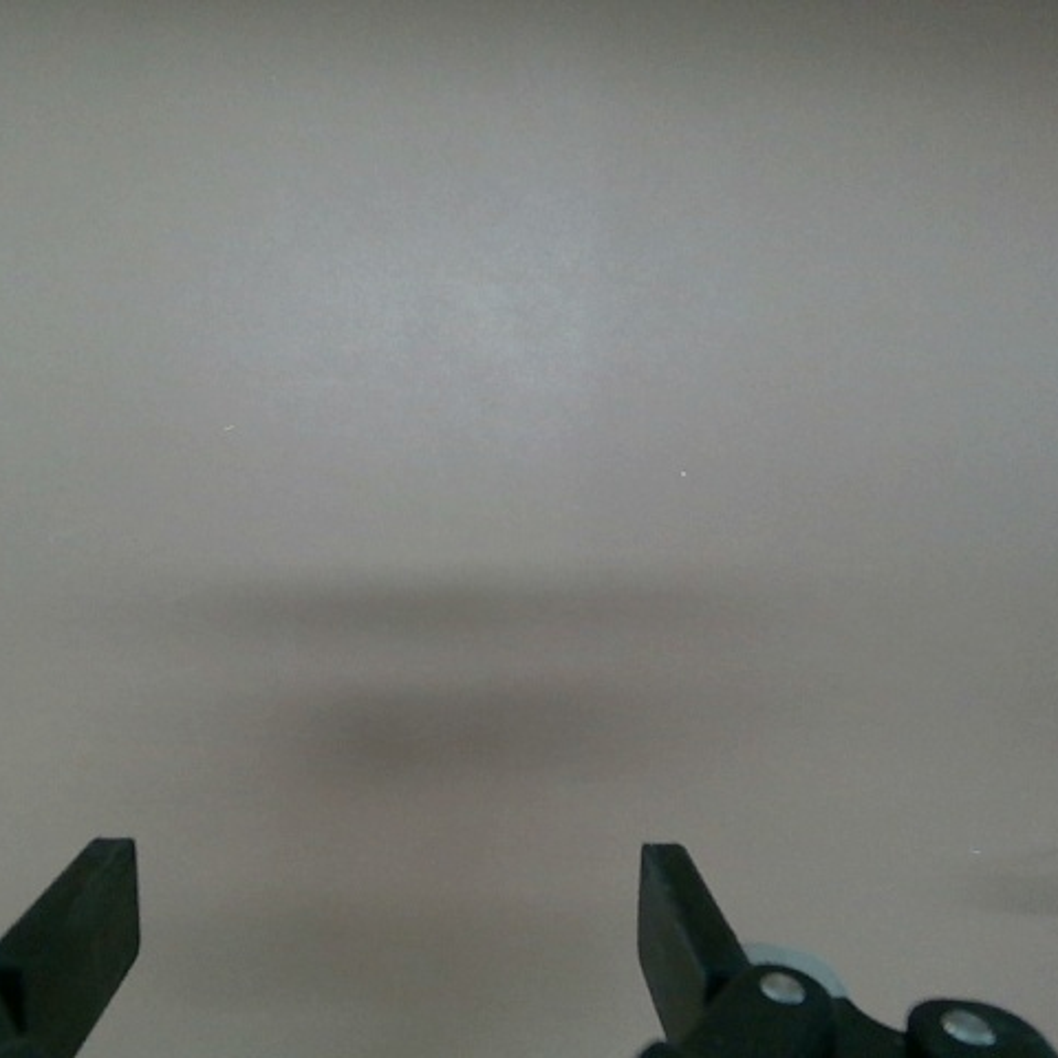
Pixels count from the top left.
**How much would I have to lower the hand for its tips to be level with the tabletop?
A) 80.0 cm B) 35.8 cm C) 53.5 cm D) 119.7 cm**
B) 35.8 cm

